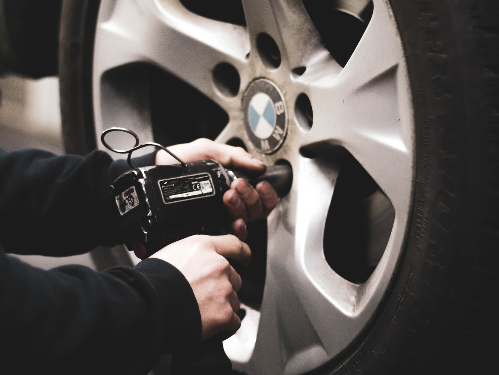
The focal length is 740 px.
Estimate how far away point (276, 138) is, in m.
0.71
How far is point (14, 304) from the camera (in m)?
0.50
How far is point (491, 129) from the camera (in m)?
0.52
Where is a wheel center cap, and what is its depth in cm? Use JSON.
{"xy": [264, 116], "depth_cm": 71.7}
